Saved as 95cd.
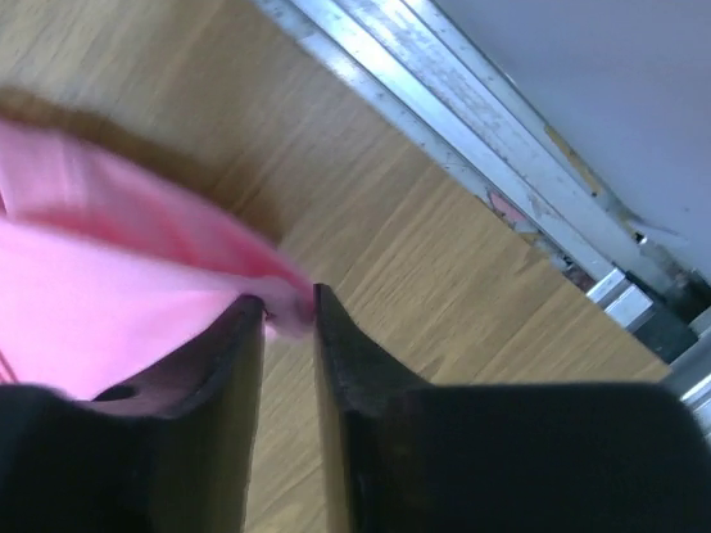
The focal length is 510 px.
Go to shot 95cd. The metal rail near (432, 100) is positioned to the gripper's right.
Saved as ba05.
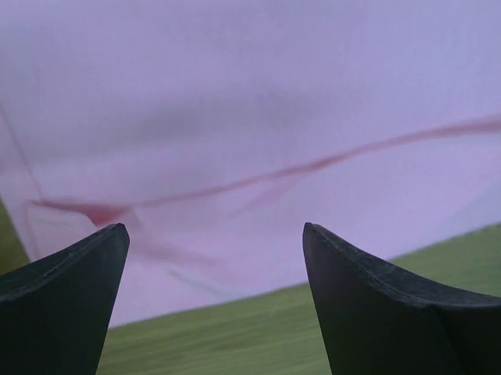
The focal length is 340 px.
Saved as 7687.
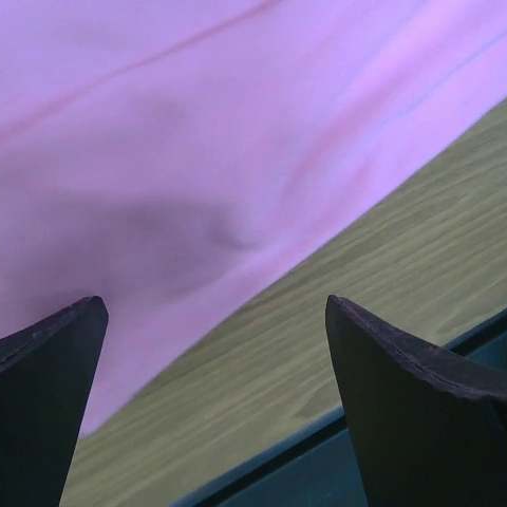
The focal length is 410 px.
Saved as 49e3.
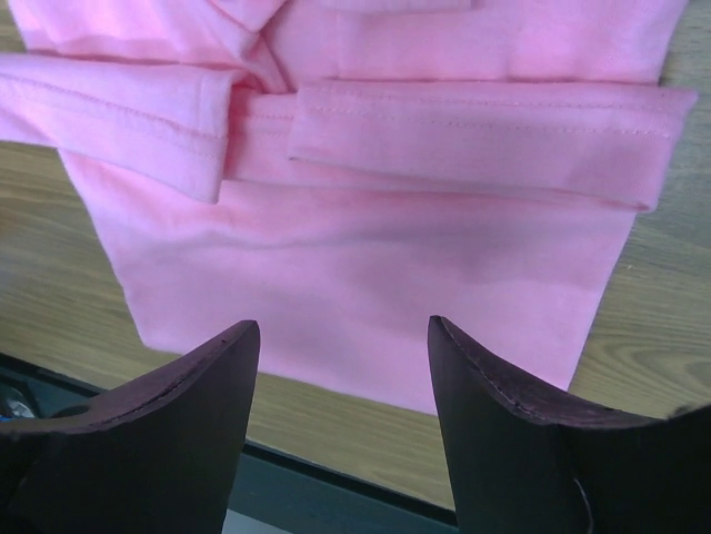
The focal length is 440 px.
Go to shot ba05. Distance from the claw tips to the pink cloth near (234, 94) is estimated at 11 cm.
